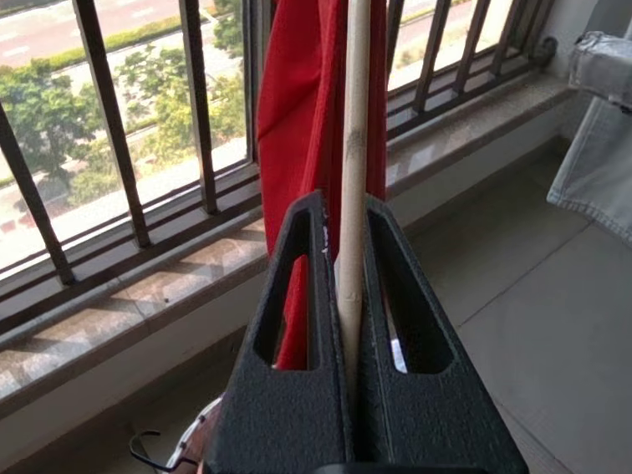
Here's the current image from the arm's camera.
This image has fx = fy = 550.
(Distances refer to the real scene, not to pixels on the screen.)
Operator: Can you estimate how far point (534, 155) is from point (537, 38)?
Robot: Roughly 0.240 metres.
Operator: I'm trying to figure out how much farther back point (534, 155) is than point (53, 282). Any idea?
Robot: Roughly 0.540 metres.
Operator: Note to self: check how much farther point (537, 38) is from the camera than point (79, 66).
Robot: Roughly 0.566 metres.
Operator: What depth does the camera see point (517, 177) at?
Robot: Roughly 1.241 metres.
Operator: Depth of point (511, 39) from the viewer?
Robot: Roughly 1.075 metres.
